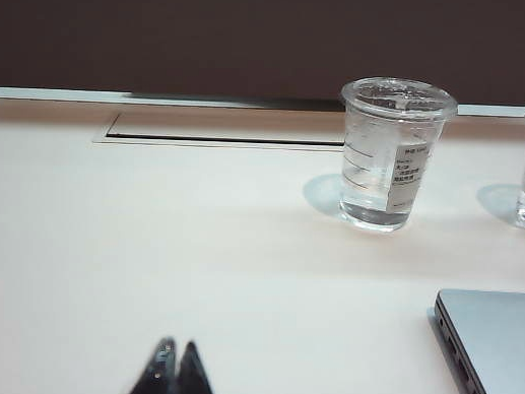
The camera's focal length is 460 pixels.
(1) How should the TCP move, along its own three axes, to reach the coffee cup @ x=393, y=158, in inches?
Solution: Using the gripper's own axes, the move from the fingertips to the coffee cup @ x=393, y=158 is 5.9 in right, 3.8 in down and 11.1 in forward.
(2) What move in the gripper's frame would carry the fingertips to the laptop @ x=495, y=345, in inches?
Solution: The TCP reaches the laptop @ x=495, y=345 after a tool-frame translation of 6.9 in right, 6.0 in down and 5.4 in forward.
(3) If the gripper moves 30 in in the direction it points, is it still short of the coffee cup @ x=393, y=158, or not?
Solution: no
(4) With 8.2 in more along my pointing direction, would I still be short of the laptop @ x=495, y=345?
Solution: no
